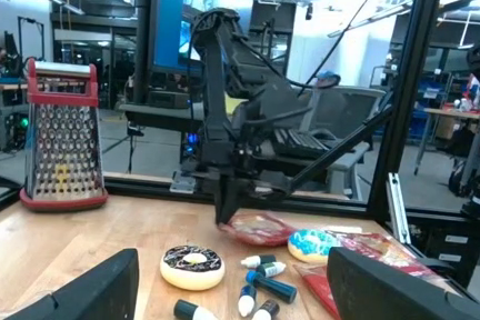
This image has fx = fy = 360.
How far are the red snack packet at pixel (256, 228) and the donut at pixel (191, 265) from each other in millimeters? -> Approximately 193 mm.
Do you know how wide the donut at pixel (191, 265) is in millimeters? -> About 79 mm across.
